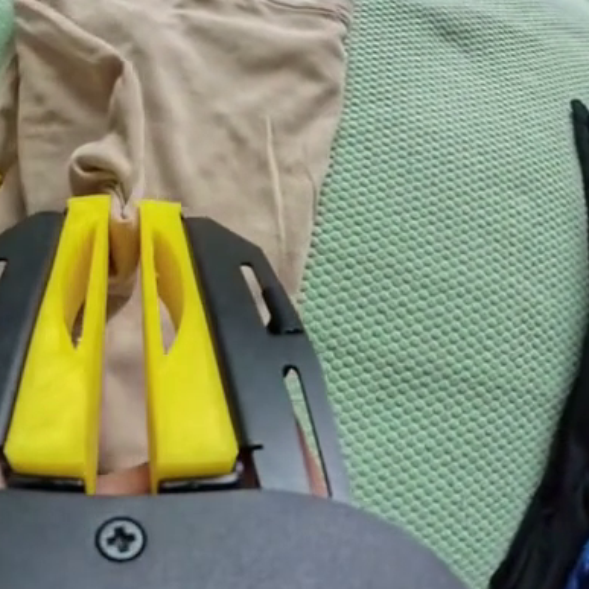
Prompt: What's the distance from my viewpoint to the surface at (422, 341), in inches? Roughly is fine. Format: JSON
Response: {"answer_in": 13}

Prompt: is the camera less than 5 inches away from the surface at (349, 340)
Format: JSON
Response: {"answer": false}

Prompt: how far between the surface at (334, 105) and the surface at (466, 222)
Use inches. Roughly is fine. Format: JSON
Response: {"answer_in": 6}

Prompt: I want to know how far the surface at (238, 95) is from the camera. Use inches. Roughly is fine. Format: JSON
Response: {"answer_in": 13}

